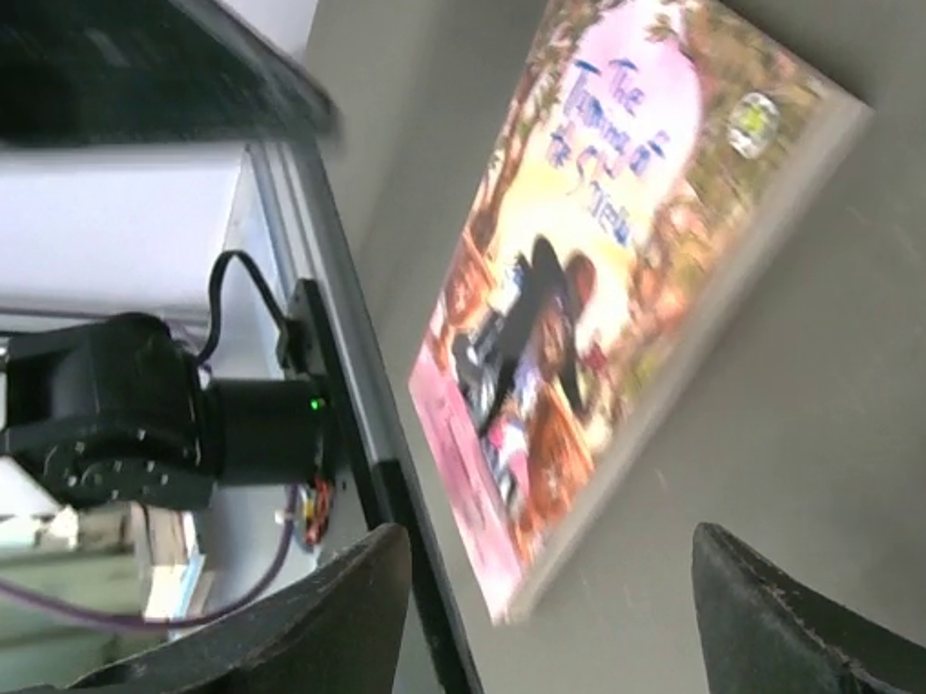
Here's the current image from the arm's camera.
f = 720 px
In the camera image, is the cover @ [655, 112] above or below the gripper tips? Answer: above
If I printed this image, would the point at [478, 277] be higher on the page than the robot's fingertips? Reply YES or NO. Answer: YES
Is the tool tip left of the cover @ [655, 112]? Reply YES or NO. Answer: YES
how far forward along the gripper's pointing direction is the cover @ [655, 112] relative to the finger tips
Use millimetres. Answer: about 108 mm
